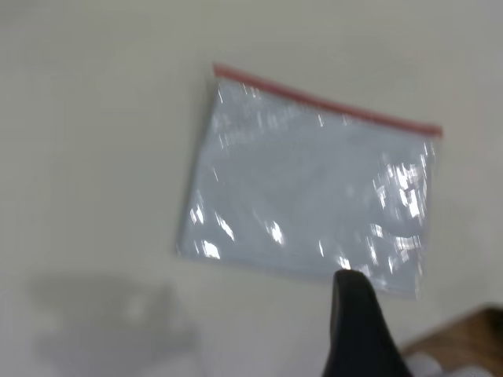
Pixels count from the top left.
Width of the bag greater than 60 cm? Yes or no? no
